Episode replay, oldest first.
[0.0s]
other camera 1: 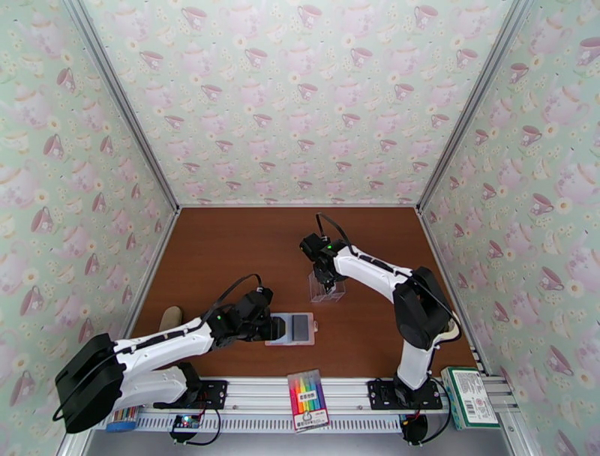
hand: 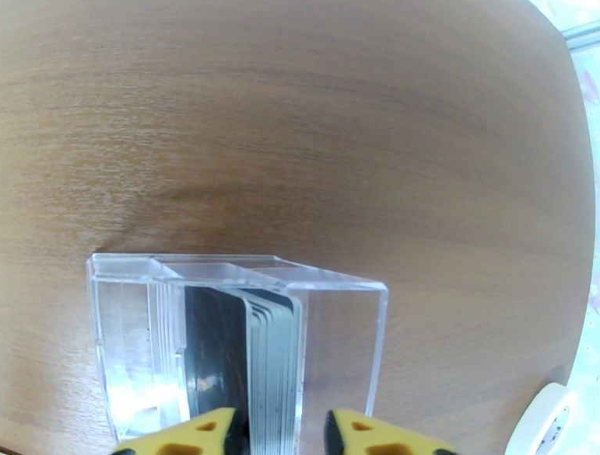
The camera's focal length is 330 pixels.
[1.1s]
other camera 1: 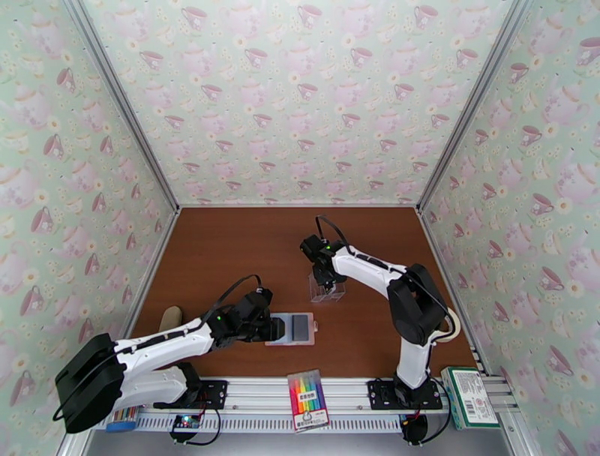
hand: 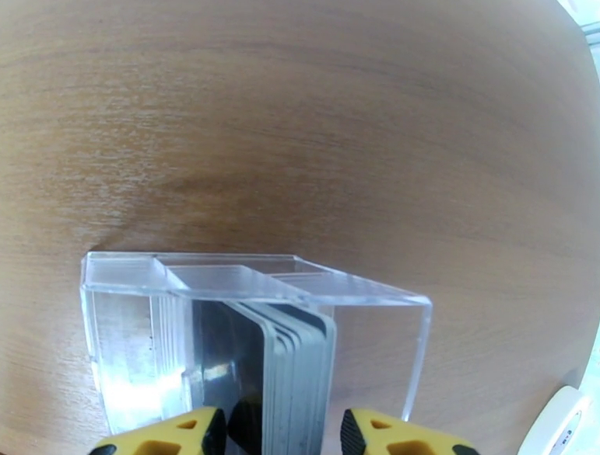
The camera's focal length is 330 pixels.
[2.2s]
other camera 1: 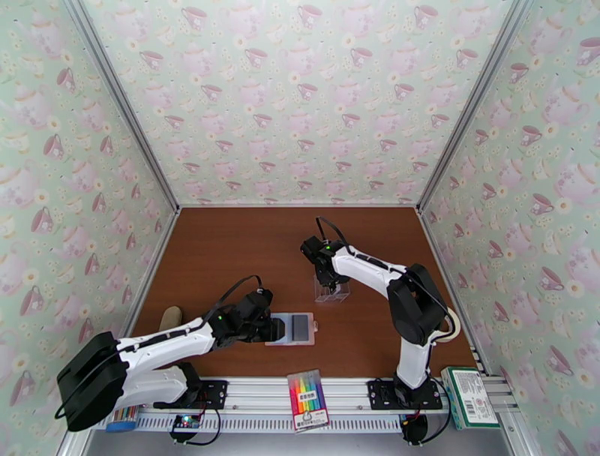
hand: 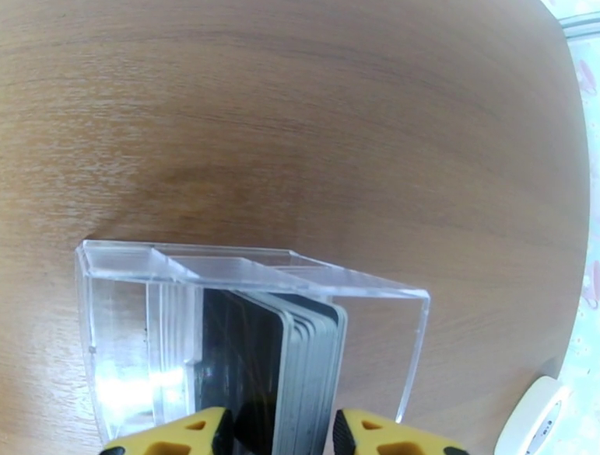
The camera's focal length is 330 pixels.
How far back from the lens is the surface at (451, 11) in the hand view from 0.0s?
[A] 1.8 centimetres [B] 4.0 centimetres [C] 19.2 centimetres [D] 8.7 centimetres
C
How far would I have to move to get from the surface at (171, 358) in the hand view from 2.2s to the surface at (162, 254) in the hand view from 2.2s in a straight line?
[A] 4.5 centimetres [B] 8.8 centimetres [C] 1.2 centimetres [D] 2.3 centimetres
A
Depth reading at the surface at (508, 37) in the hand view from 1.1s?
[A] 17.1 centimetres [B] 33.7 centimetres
A
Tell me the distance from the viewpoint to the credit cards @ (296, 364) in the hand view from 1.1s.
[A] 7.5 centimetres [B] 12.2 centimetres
A
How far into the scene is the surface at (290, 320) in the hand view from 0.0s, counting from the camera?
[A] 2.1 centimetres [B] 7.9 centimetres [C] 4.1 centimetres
B
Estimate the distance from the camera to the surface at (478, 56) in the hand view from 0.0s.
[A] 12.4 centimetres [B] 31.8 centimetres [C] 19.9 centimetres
C
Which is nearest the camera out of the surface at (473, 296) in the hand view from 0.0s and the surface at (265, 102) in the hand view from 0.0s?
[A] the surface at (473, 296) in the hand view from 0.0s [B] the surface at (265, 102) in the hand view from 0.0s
B
